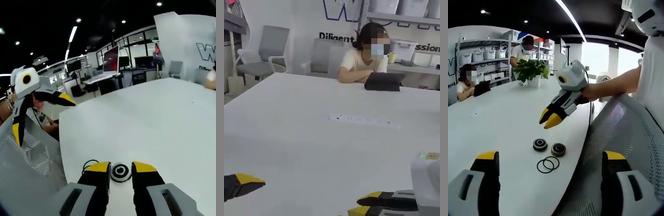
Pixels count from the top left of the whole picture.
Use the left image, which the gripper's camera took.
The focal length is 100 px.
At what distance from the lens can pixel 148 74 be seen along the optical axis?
85.32 inches

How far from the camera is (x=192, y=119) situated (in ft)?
0.797

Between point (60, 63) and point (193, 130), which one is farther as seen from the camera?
point (60, 63)

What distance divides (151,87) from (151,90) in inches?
4.05

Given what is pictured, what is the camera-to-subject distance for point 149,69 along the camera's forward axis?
214.1cm

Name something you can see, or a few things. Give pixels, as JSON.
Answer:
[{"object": "ring", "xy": [89, 163]}, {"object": "mesh chair", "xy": [17, 166]}]

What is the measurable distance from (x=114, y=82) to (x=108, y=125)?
2.221 meters

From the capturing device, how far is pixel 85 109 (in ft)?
1.653

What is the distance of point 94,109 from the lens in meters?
0.480

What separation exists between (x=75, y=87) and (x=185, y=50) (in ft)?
13.001

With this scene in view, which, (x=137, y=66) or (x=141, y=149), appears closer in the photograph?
(x=141, y=149)

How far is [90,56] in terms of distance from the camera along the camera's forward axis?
5.154m

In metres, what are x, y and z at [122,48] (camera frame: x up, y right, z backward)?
(2.844, 0.564, -3.855)

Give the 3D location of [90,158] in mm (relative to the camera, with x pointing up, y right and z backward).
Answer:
(-125, -47, -215)

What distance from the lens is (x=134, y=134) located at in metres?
0.258

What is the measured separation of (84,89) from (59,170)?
4098 millimetres

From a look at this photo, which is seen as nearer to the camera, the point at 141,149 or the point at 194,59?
the point at 141,149

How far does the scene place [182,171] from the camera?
117 millimetres
